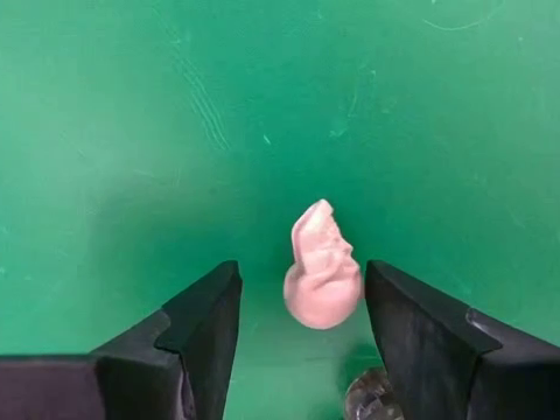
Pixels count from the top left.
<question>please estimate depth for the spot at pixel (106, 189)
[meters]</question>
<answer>0.120 m</answer>
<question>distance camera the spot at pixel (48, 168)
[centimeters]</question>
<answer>11.9 cm</answer>
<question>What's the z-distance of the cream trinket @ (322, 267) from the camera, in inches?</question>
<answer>4.2 in</answer>
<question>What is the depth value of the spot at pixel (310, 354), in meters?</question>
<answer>0.125 m</answer>
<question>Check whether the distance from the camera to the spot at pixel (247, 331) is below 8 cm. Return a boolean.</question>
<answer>false</answer>
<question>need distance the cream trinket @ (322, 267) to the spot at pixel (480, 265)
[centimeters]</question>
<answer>5.8 cm</answer>
